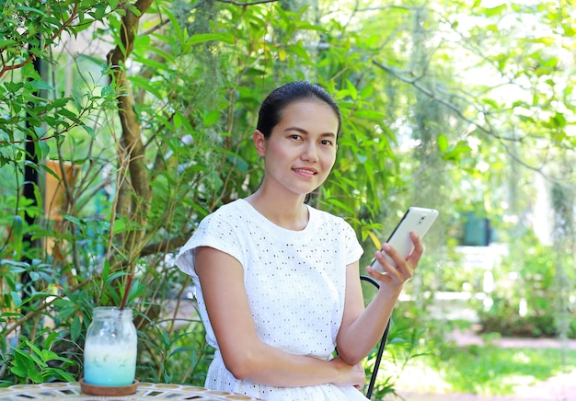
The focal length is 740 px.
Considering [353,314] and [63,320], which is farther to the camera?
[63,320]

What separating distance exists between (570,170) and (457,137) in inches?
24.1

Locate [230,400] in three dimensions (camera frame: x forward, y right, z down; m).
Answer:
(1.31, -0.10, 0.35)

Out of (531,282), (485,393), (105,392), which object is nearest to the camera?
(105,392)

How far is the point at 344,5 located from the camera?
422 centimetres

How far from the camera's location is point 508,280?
765cm

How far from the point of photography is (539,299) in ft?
24.1

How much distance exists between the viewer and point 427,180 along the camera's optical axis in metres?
3.27

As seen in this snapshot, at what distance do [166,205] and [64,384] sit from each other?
1153 millimetres

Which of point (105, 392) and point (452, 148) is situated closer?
point (105, 392)

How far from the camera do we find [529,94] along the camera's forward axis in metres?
4.00

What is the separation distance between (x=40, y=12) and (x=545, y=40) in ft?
7.09

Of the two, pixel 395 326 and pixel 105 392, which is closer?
pixel 105 392

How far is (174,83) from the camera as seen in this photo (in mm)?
2129

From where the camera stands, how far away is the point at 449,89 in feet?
11.7

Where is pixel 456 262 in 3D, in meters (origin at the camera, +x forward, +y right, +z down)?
(6.95, 1.58, 0.58)

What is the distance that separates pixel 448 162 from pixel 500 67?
1.86 ft

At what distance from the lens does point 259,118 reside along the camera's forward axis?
1794 mm

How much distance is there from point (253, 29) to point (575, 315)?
532 cm

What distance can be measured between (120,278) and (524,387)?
3655 mm

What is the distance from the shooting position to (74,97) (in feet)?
5.54

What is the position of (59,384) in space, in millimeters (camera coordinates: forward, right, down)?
(1363, -421, 340)

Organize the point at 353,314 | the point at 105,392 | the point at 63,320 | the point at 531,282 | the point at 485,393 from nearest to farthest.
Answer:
the point at 105,392 < the point at 353,314 < the point at 63,320 < the point at 485,393 < the point at 531,282
